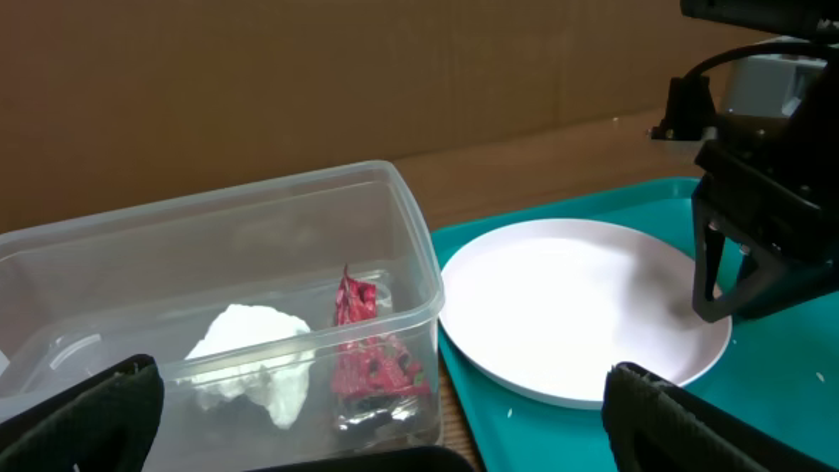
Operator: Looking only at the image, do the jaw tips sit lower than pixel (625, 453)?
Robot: No.
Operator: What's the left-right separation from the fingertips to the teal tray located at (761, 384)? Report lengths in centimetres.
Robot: 21.4 centimetres to the right.
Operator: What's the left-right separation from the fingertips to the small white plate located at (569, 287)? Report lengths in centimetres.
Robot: 13.9 centimetres to the right.
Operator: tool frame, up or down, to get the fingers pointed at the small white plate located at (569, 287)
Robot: Down.
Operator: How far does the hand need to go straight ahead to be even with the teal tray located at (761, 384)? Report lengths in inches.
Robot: 4.8 inches.
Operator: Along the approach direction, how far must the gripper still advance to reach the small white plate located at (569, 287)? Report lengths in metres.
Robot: 0.217 metres.
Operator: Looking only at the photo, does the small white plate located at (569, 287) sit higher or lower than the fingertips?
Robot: Higher.
